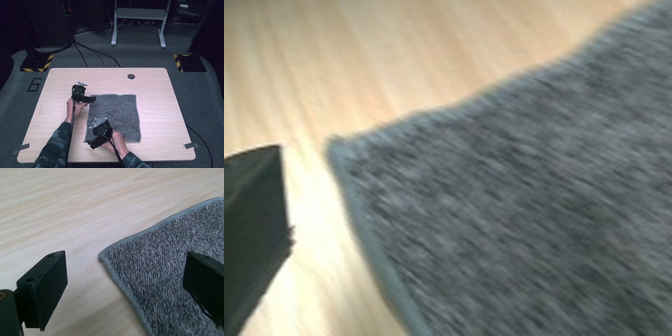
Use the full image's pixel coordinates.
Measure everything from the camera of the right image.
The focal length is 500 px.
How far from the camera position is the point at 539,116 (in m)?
0.141

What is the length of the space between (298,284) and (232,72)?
69 millimetres

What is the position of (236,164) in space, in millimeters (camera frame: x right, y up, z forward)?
(-34, 1, 82)

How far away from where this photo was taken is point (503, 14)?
6.10 inches

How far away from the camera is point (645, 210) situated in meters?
0.129

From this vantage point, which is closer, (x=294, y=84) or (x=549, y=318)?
(x=549, y=318)

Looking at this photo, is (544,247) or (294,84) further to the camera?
(294,84)

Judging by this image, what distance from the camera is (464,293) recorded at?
12.4cm

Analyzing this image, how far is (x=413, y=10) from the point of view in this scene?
0.157 meters

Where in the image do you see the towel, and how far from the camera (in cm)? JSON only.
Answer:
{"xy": [661, 203], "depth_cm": 13.0}

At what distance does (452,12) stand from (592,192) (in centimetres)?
7.1

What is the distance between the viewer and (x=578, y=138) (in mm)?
138

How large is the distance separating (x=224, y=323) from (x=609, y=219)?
3.64 inches

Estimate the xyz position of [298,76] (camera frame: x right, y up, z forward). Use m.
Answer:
(-0.045, 0.028, 0.150)

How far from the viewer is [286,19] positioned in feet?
0.519

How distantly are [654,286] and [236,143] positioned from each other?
4.62 inches

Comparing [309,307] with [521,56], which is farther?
[521,56]

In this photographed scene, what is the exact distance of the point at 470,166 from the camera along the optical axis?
5.36 inches
